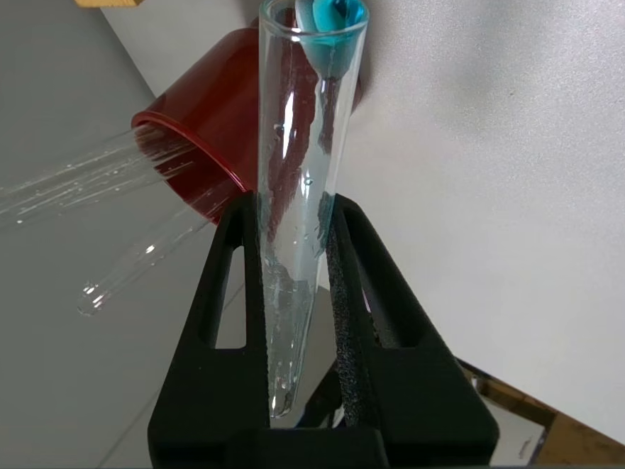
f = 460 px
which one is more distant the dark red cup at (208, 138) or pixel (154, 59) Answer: pixel (154, 59)
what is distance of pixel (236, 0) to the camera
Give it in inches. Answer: approximately 9.4 inches
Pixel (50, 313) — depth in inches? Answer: approximately 15.5 inches
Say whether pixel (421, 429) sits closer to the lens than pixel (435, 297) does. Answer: yes
